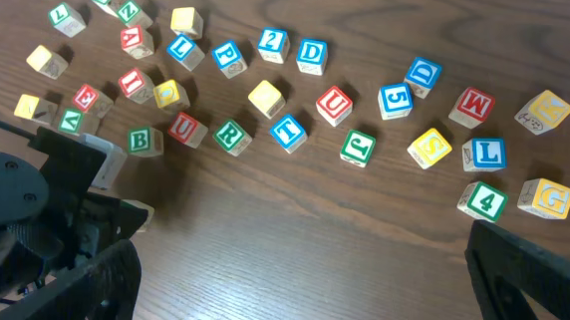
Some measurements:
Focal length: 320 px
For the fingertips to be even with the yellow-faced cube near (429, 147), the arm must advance 9 in.
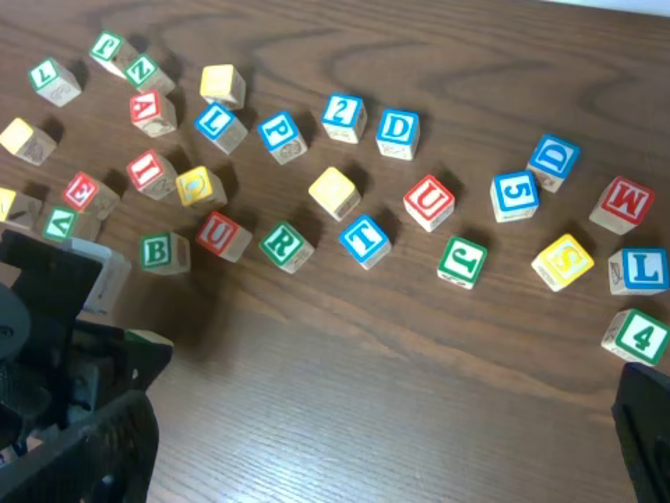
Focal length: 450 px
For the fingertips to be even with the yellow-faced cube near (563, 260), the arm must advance 9 in.
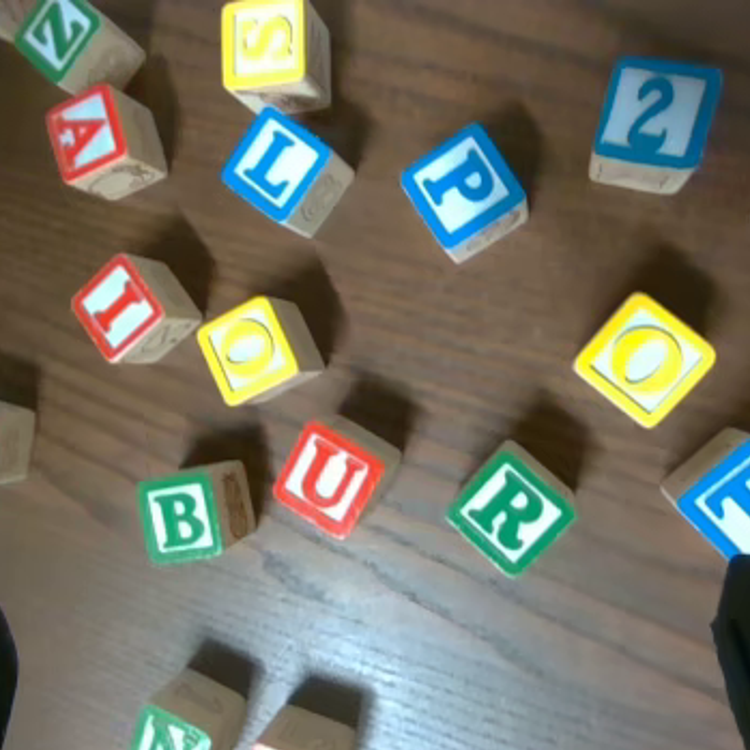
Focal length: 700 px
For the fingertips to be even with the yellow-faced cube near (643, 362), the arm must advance 5 in.
